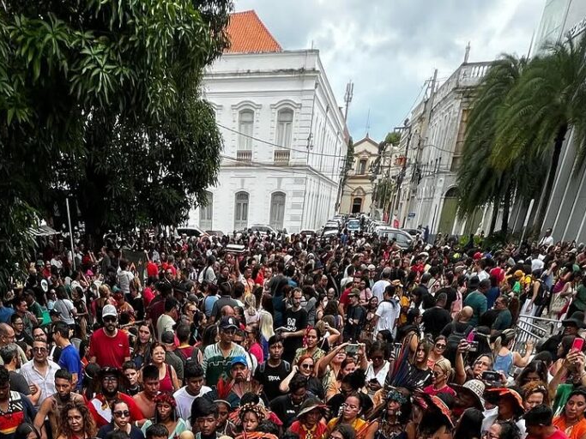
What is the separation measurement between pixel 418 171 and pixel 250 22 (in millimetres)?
18925

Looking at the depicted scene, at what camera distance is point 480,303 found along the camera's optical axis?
6944mm

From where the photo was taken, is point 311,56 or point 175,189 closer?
point 175,189

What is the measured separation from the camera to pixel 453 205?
94.4 ft

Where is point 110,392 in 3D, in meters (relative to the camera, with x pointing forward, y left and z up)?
(3.54, 1.63, -1.54)

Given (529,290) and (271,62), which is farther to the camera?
(271,62)

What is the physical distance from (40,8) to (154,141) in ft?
24.8

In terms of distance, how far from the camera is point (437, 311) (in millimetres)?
6372

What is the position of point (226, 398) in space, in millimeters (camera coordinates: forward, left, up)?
(3990, 651, -1735)

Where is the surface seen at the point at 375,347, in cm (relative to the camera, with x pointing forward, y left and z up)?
(458, -86, -137)

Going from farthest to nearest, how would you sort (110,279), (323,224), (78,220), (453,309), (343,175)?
1. (343,175)
2. (323,224)
3. (78,220)
4. (110,279)
5. (453,309)

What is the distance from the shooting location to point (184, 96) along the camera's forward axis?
377 inches

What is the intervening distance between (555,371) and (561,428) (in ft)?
4.48

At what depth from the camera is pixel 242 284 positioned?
742cm

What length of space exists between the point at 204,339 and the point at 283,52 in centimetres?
2231

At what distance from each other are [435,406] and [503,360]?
2326mm

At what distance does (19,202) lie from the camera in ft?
18.7

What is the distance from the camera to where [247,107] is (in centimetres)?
2537

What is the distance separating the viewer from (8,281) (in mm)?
5804

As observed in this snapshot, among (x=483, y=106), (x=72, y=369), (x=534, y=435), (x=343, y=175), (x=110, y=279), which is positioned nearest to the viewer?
(x=534, y=435)

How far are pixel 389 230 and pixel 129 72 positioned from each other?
59.9 ft

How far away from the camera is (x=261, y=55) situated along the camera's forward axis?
24.6m
